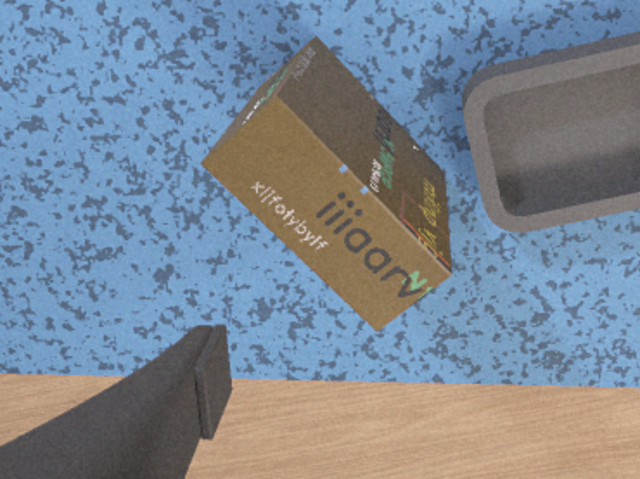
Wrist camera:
What's the approach-axis offset to the spot at (196, 78) from the fingertips? Answer in centimetres. No need to be exact. Number only.
=> 18
Which is nearer the gripper: the spot at (595, 298), or the box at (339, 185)?
=> box
What's the spacing between the jaw tips and the spot at (410, 346)? Answer in centimetres. No need to be exact. Number only.
=> 22
